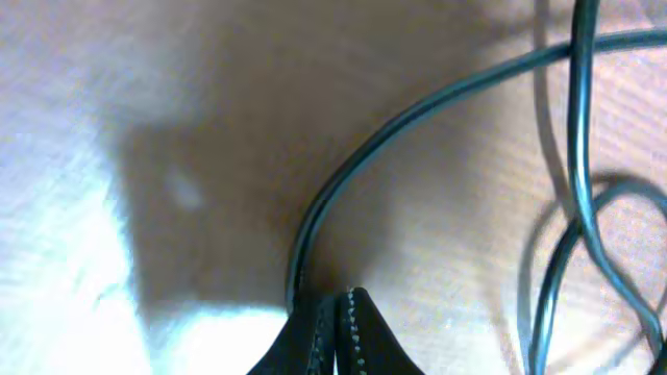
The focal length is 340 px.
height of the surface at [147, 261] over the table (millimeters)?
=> 0 millimetres
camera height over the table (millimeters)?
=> 85 millimetres
